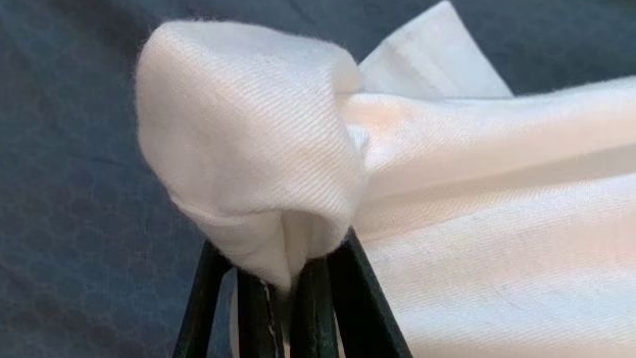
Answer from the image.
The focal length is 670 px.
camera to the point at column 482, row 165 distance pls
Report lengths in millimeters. 179 mm.
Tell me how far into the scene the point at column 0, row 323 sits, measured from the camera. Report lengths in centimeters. 15.9 cm.
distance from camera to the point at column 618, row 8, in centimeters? 23.6 cm.
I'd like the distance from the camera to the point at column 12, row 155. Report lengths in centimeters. 17.2 cm.
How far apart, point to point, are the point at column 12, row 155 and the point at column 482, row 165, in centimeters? 12.5 cm.
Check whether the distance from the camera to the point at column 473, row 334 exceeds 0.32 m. No.
